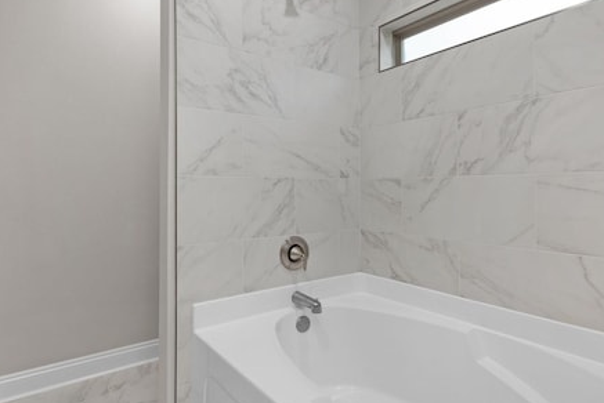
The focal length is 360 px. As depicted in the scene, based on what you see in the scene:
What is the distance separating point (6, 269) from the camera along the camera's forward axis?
1823mm

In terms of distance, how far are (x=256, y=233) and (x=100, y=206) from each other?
3.61 ft

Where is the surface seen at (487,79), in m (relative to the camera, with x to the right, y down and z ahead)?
(0.75, -0.50, 1.49)

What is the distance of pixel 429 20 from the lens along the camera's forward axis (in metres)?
1.79

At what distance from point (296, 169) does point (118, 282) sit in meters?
1.34

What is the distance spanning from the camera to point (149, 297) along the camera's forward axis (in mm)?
2284

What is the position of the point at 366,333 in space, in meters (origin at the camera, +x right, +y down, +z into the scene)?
(0.30, 0.62, 1.74)

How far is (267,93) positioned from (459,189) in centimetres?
98

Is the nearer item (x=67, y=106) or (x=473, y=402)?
(x=473, y=402)

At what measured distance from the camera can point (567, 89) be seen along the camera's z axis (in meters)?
1.28

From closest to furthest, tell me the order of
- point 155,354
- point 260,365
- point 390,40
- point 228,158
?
point 260,365, point 228,158, point 390,40, point 155,354

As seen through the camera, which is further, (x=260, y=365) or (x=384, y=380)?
(x=384, y=380)

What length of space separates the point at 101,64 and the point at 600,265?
101 inches

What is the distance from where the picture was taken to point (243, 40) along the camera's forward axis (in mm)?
1617

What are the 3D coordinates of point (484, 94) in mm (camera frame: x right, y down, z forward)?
(746, -445, 1500)

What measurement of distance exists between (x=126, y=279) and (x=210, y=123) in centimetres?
127

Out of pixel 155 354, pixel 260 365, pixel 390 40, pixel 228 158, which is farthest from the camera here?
pixel 155 354

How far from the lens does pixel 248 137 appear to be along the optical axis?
164 cm

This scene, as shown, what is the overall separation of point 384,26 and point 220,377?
1.85 meters

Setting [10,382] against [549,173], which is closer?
[549,173]

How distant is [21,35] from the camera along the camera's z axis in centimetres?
183

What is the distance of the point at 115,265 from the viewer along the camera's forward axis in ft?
7.08

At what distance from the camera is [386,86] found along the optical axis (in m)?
1.89
